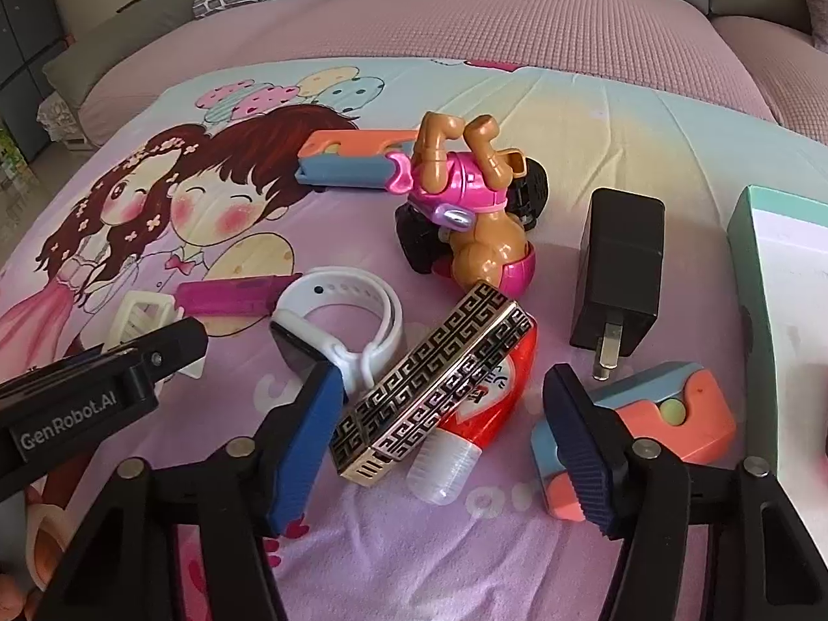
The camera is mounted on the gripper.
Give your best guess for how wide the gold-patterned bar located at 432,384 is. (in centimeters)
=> Approx. 2.4 centimeters.
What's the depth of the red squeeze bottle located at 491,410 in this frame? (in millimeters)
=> Approx. 125 millimeters.
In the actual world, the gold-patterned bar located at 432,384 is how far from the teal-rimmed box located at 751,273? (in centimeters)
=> Approx. 13.6 centimeters.
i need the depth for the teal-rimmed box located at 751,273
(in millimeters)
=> Approx. 129 millimeters.
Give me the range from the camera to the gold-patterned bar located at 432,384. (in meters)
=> Approx. 0.117 meters.
